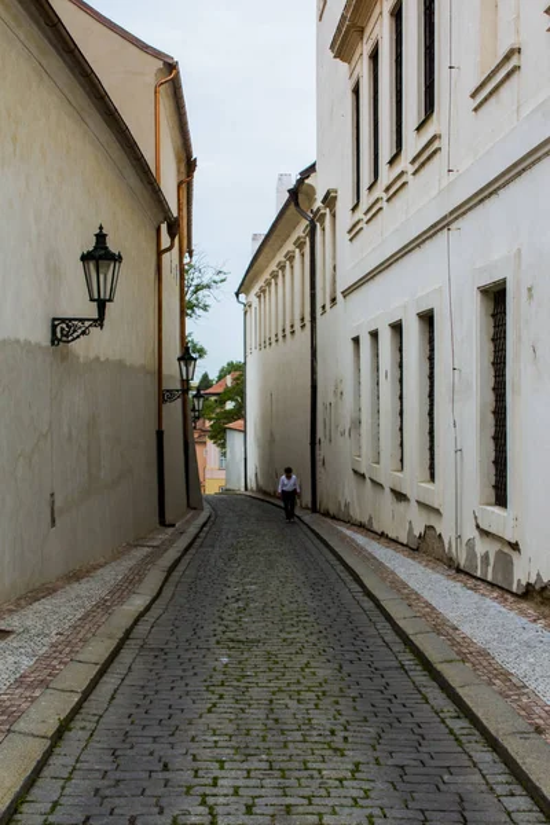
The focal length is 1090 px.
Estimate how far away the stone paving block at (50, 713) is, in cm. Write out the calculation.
Opposite edges: (11, 730), (80, 694)
Actual size ≈ 40.1 cm
Apparent size = √((80 − 11)² + (730 − 694)²) = 78 px
Distance = focal length × actual size ÷ apparent size = 1090 × 40.1 ÷ 78 = 560.4 cm
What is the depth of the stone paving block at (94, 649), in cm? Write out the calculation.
Opposite edges: (74, 659), (119, 639)
Actual size ≈ 32.5 cm
Apparent size = √((119 − 74)² + (659 − 639)²) = 49 px
Distance = focal length × actual size ÷ apparent size = 1090 × 32.5 ÷ 49 = 723.0 cm
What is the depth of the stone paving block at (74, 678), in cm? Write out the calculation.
Opposite edges: (50, 686), (98, 668)
Actual size ≈ 31.0 cm
Apparent size = √((98 − 50)² + (686 − 668)²) = 51 px
Distance = focal length × actual size ÷ apparent size = 1090 × 31.0 ÷ 51 = 662.5 cm
